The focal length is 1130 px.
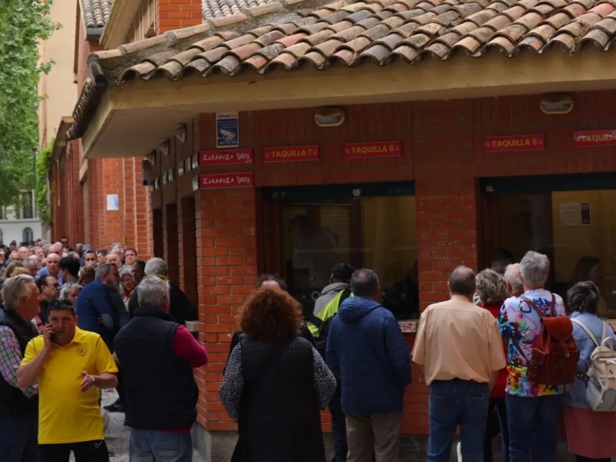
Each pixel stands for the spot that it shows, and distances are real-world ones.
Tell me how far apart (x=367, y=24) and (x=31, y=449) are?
435 cm

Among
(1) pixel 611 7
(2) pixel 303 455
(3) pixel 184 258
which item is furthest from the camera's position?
(3) pixel 184 258

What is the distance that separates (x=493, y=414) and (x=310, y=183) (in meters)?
2.56

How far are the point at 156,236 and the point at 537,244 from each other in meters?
6.84

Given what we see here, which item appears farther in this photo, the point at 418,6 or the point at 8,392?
the point at 418,6

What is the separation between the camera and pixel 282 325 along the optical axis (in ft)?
20.1

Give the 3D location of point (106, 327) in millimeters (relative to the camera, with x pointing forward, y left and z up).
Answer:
(11491, 2048, -986)

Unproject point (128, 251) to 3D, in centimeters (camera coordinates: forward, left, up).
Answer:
(1658, 263, -30)

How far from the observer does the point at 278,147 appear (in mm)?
9919

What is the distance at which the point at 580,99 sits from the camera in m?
9.25

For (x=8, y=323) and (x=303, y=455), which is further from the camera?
(x=8, y=323)

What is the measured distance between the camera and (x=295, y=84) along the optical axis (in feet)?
28.9

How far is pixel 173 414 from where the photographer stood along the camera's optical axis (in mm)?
7096

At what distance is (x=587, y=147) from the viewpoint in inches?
363

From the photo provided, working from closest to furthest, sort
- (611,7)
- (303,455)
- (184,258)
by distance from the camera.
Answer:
1. (303,455)
2. (611,7)
3. (184,258)

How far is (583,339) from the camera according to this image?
786cm

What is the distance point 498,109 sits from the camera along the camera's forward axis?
9458mm

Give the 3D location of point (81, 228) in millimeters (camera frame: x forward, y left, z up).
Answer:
(34791, 6980, 86)

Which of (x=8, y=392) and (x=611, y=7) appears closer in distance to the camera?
(x=8, y=392)

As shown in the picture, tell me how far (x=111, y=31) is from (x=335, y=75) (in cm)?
1140

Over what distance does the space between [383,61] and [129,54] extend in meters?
2.09

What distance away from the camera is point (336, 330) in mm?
8456

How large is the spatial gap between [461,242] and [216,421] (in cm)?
269
